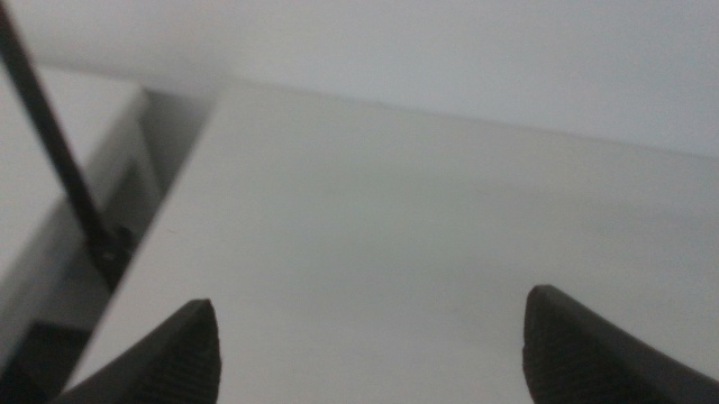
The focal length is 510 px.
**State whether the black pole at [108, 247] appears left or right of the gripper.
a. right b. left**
b

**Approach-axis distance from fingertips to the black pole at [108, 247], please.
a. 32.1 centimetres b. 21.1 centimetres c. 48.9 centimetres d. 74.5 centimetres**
a

